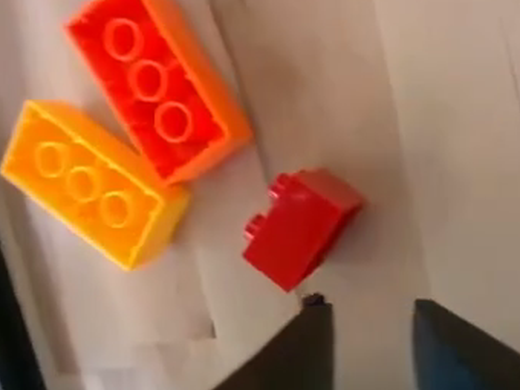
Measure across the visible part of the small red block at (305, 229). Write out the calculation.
True size ≈ 2.2 cm
Opposite edges: (271, 205), (330, 247)
Size in the image = √((330 - 271)² + (247 - 205)²) = 72 px
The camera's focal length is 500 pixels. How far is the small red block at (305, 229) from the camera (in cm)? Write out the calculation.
Distance from the camera = focal length × true size / size in the image = 500 × 2.2 / 72 = 15.3 cm
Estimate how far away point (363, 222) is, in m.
0.174
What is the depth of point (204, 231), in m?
0.192
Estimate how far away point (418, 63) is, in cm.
15.9
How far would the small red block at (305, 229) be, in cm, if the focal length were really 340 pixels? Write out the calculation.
Distance from the camera = focal length × true size / size in the image = 340 × 2.2 / 72 = 10.4 cm
